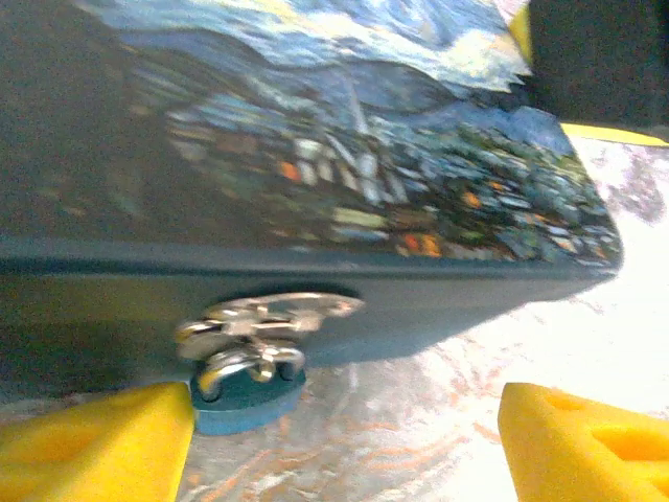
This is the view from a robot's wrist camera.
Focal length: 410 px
From the viewpoint of this photo, the spot at pixel (x=559, y=258) is 8cm away.
From where the picture was taken, the spot at pixel (x=584, y=238) is about 9cm away.
In camera coordinates, the spot at pixel (x=391, y=101) has a depth of 7cm.
Between the spot at pixel (x=648, y=315) and the spot at pixel (x=508, y=436), the one lying at greater depth is the spot at pixel (x=648, y=315).
Relative to the camera, the spot at pixel (x=96, y=408) sits at a depth of 8cm.
Looking through the camera, the spot at pixel (x=503, y=138) is about 9cm away.
